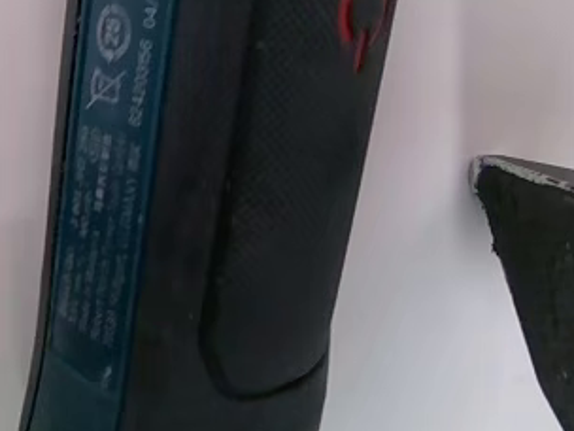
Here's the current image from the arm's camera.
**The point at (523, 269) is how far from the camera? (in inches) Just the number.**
3.8

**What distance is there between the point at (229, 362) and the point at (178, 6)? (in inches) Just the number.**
1.6

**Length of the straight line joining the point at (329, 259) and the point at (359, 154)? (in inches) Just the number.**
0.5

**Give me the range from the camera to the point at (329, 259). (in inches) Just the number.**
3.6

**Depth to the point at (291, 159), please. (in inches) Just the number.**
3.2

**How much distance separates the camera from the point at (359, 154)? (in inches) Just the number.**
3.5

